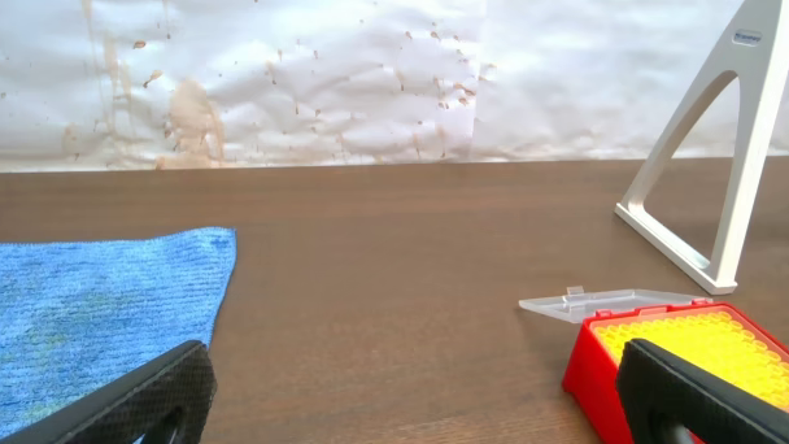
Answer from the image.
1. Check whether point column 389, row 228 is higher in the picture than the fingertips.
yes
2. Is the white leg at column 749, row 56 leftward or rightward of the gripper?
right
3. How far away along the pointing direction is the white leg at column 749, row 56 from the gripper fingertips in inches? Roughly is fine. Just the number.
13
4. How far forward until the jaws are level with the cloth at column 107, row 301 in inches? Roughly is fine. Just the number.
7
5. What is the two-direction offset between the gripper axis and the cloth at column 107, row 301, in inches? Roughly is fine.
10 left / 6 down
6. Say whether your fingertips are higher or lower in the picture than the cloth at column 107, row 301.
lower
